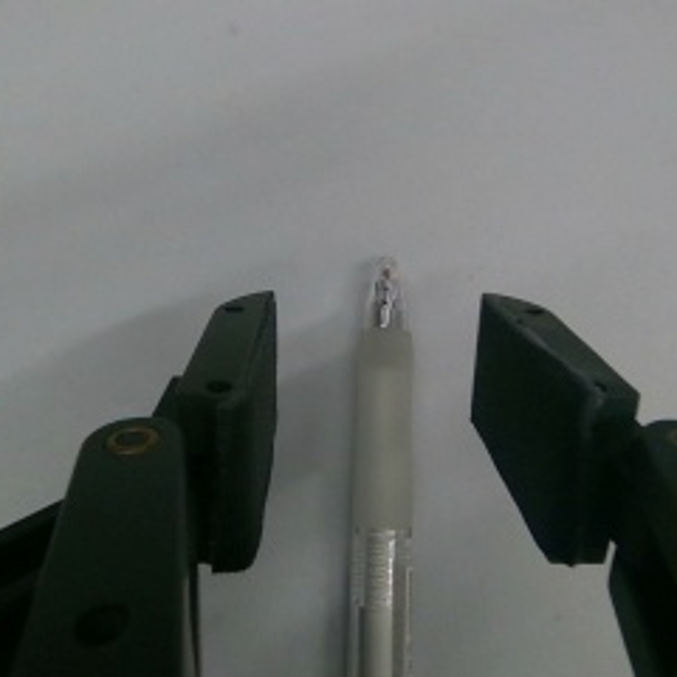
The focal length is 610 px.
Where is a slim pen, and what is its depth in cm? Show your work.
Position in the image: (385, 466)
Edges: (354, 467), (413, 469)
Apparent span = sqrt((413 - 354)^2 + (469 - 467)^2) = 59 px
True span: about 1.2 cm
Depth = focal length * true span / apparent span = 610 * 1.2 / 59 = 12.4 cm
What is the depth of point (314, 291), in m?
0.13
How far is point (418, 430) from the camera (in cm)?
13.1
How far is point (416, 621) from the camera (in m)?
0.12
